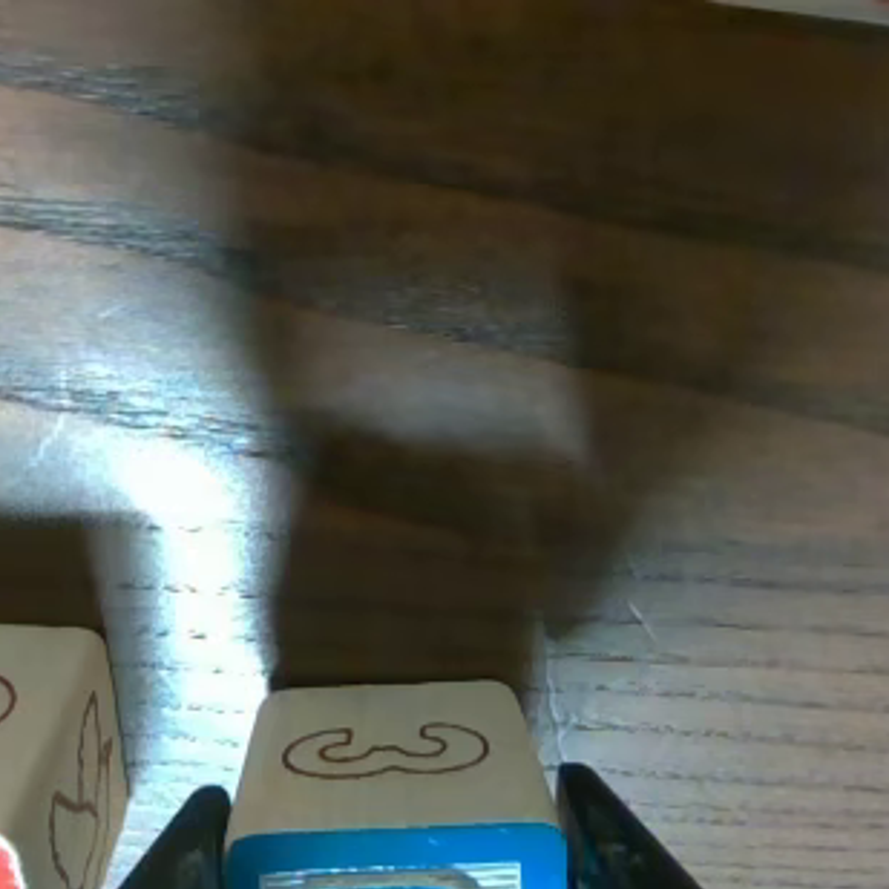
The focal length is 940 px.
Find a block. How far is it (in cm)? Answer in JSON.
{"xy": [398, 850], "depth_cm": 8.1}
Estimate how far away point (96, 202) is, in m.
0.085
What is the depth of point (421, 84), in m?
0.079
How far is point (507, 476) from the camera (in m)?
0.097
